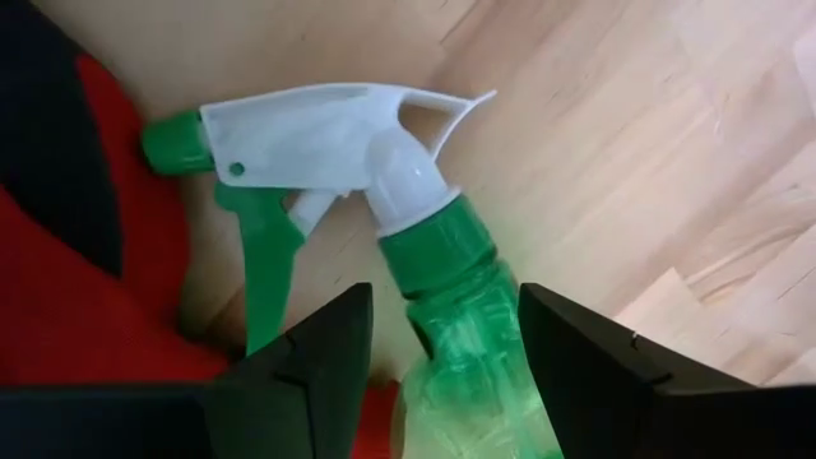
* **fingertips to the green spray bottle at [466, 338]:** 0.01 m
